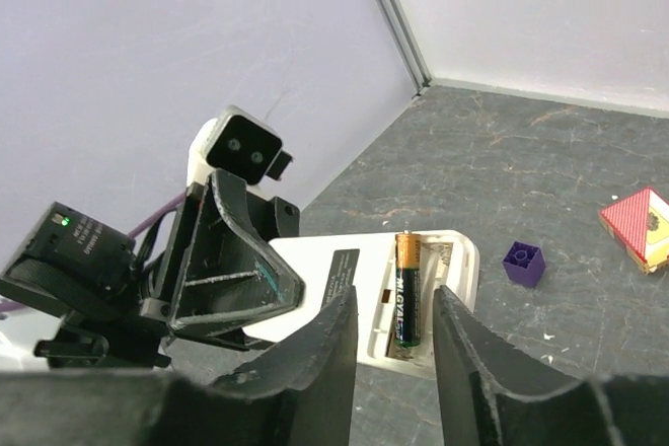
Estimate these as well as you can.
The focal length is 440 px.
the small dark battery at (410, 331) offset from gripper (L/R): right: 5 mm
